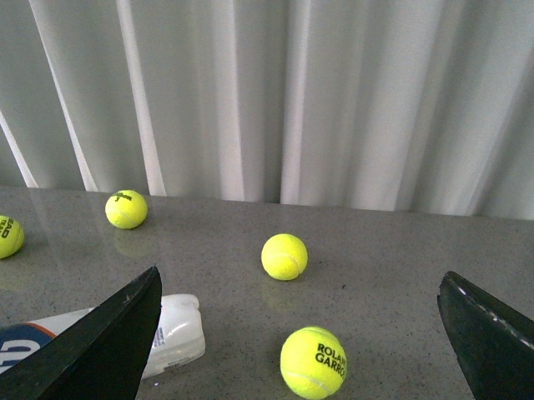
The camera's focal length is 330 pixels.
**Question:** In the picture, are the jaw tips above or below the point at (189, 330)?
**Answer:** above

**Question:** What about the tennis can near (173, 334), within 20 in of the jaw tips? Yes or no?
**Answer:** yes

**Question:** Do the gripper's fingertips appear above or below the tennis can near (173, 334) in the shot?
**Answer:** above

